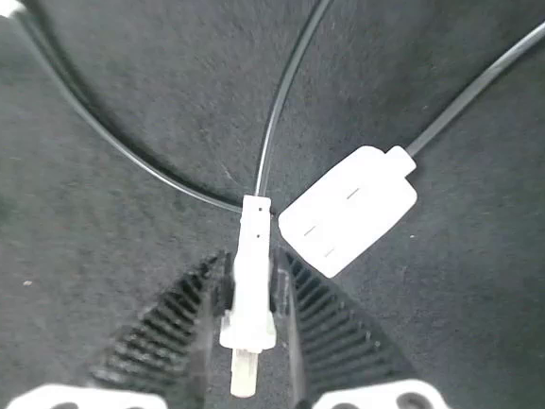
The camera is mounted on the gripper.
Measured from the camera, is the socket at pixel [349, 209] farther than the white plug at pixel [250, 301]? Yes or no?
Yes

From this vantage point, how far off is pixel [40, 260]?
20.1 cm

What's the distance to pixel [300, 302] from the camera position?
10.7 cm

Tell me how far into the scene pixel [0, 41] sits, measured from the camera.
17.5 cm

